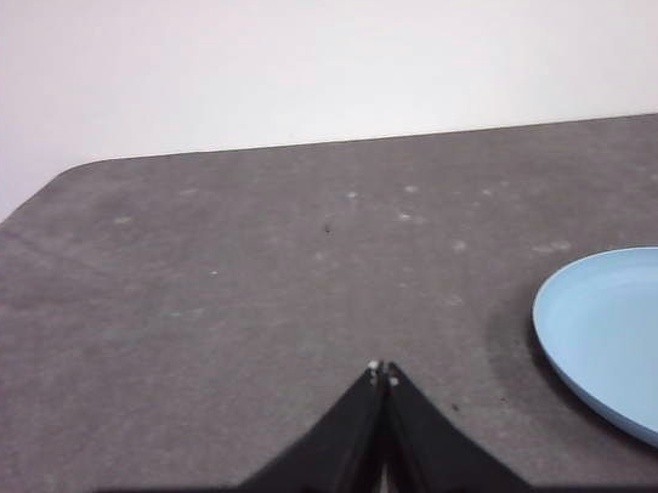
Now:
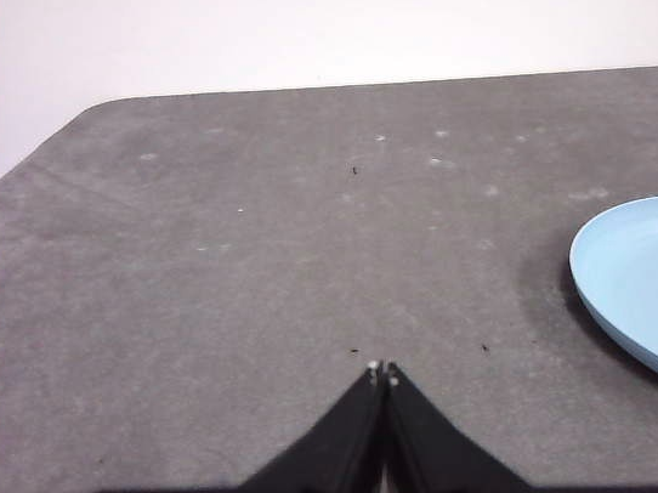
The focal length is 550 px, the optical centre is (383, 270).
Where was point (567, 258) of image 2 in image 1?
[531, 312]
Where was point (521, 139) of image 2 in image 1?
[487, 192]
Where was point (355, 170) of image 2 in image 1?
[327, 228]
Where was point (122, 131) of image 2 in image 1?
[96, 194]
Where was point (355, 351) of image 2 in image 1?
hidden
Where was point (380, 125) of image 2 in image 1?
[351, 182]
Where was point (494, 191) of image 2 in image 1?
[462, 246]
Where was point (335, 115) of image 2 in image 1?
[308, 173]
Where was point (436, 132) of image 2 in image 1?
[406, 188]
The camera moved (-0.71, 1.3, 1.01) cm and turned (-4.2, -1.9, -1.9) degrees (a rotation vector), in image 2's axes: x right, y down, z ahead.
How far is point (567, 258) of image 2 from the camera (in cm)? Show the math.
In image 1: (531, 312)
Lens distortion: small
Corrected for the turn = (531, 312) rotated by (4.2, 1.9, 1.9) degrees = (549, 277)
Disparity in y = 277 − 258 = 19 px
Pixels from centre = 277 − 270 = 7 px
Depth = (focal length × move down − pixels from centre × move ahead) / disparity = (550 × 1.3 − 7 × 1.01) / 19 = (715 − 7.07) / 19 = 707.93 / 19 = 37.3 cm
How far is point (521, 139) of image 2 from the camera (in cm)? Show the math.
In image 1: (487, 192)
Lens distortion: small
Corrected for the turn = (487, 192) rotated by (4.2, 1.9, 1.9) degrees = (511, 154)
Disparity in y = 154 − 139 = 15 px
Pixels from centre = 154 − 270 = -116 px
Depth = (focal length × move down − pixels from centre × move ahead) / disparity = (550 × 1.3 − (-116) × 1.01) / 15 = (715 − (-117.16)) / 15 = 832.16 / 15 = 55.5 cm
